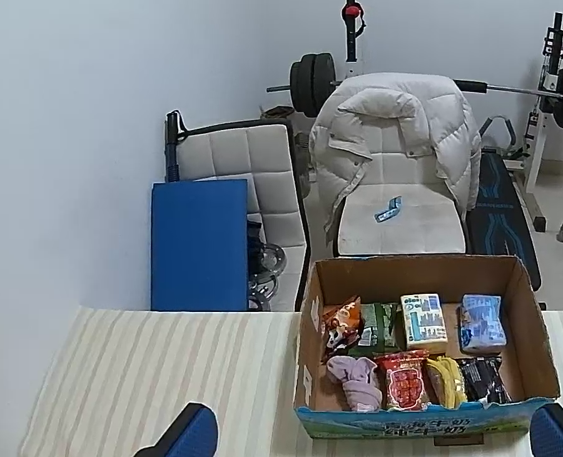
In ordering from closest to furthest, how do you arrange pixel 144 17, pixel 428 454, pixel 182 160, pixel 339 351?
pixel 428 454 → pixel 339 351 → pixel 144 17 → pixel 182 160

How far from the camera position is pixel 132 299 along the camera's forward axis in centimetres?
97.3

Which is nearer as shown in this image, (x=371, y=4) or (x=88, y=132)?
(x=88, y=132)

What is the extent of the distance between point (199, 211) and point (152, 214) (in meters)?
0.14

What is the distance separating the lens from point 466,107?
45.84 inches

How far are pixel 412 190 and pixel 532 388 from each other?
38.65 inches

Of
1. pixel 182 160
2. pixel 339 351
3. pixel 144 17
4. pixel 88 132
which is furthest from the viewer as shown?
pixel 182 160

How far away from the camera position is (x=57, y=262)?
0.72 metres

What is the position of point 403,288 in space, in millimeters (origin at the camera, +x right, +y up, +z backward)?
(191, -94, -581)

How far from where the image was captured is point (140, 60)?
938 mm

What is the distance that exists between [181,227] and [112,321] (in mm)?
388

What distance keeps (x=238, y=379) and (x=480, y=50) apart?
74.51 inches

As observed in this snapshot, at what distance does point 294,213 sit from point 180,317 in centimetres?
55.3

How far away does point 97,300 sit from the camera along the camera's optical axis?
0.84 m

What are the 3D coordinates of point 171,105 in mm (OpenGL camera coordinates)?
(-354, 383, -1126)

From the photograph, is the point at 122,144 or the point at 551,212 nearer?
the point at 122,144

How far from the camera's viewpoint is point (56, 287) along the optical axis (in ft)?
2.35

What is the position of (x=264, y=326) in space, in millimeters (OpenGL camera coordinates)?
(-31, -164, -642)

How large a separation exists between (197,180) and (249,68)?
2.776 ft

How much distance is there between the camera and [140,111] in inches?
38.48

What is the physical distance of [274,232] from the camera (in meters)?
1.21

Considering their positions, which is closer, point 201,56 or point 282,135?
point 282,135

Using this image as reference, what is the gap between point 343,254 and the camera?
1152mm
